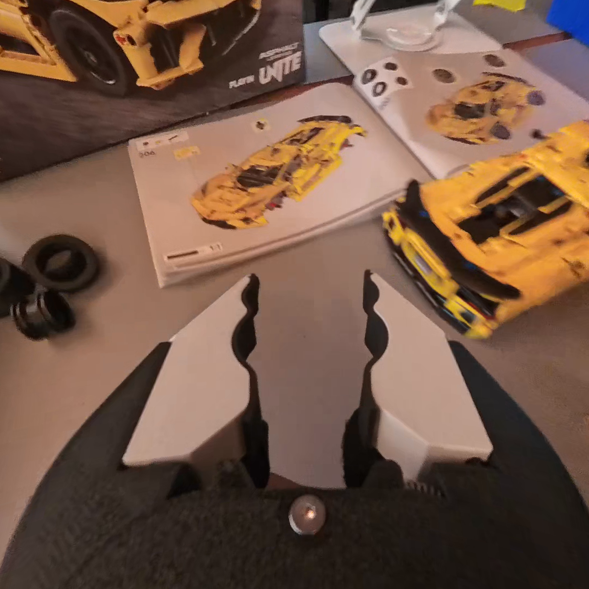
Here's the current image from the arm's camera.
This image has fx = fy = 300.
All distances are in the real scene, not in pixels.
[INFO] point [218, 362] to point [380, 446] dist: 4.8 centimetres
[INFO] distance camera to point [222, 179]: 30.6 centimetres
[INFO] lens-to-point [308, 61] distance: 42.0 centimetres
